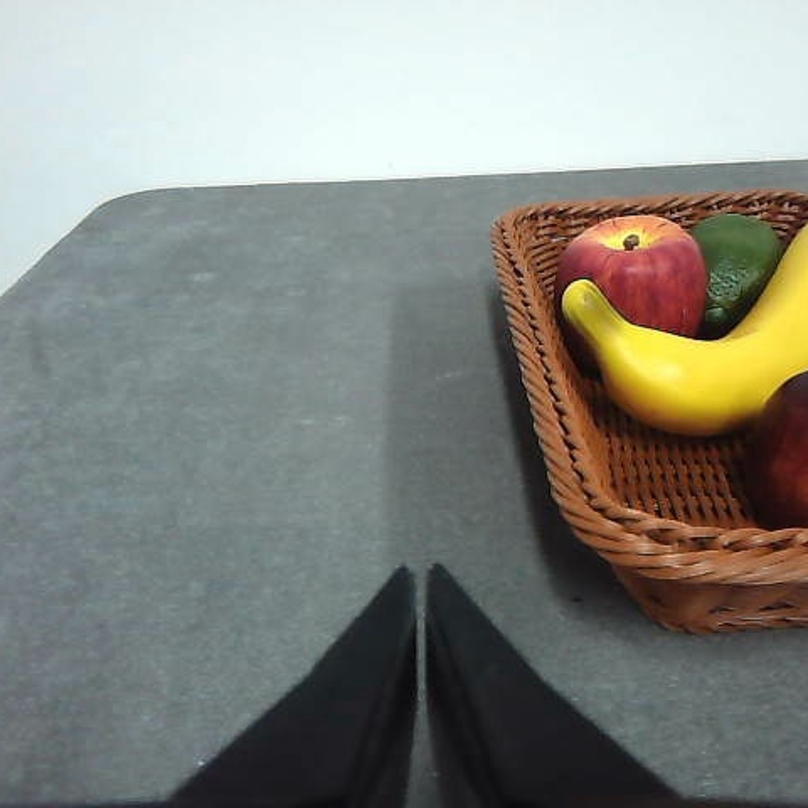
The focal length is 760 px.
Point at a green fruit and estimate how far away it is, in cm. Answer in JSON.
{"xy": [739, 244], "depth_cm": 38.0}
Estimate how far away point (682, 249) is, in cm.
34.1
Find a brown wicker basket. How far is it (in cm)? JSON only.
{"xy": [650, 497], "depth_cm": 30.0}
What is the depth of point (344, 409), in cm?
37.7
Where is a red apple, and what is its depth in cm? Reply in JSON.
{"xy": [642, 260], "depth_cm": 33.5}
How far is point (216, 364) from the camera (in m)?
0.419
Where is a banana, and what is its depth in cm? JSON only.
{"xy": [684, 386], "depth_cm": 29.6}
